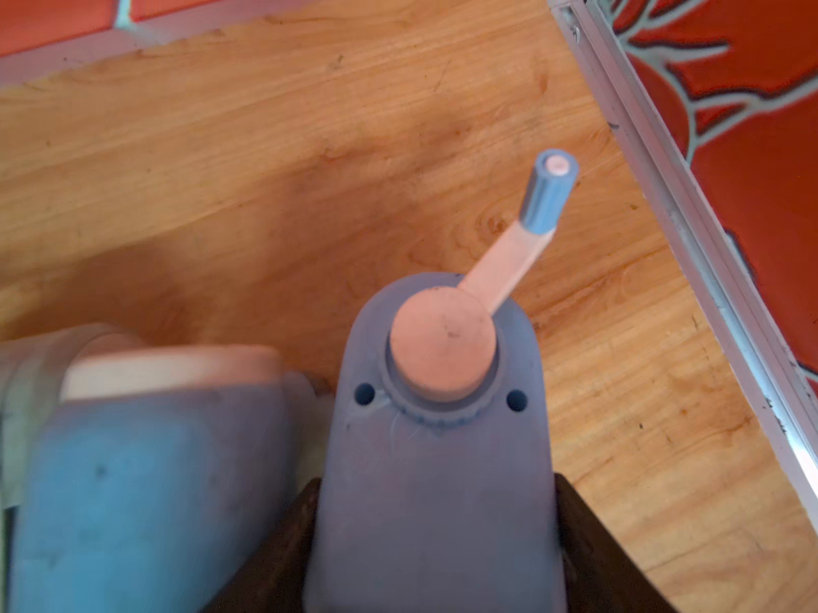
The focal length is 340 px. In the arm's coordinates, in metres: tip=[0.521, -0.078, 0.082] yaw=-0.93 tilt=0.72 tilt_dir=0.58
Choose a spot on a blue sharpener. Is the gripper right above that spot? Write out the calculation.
Blue sharpener: at (436, 451)
Going straight down, the gripper lands at: (431, 456)
Gap right in the picture ≈ -0.002 m
Gap up in the picture ≈ 0.013 m
Picture right, in the arm's axes = (cos(yaw), sin(yaw)) = (cos(-0.93), sin(-0.93)) = (0.598, -0.802)
Picture up, in the arm's axes = (-sin(yaw), cos(yaw)) = (0.802, 0.598)
Move = gap right × picture right + gap up × picture up = -0.002 × (0.598, -0.802) + 0.013 × (0.802, 0.598) = (0.009, 0.009) m
Goal = tip + move = (0.521, -0.078) + (0.009, 0.009) = (0.530, -0.069) m
Distance to move = √(0.009² + 0.009²) = 0.013 m
Lined up (within 0.02 m)? 0.013 < 0.02, so yes
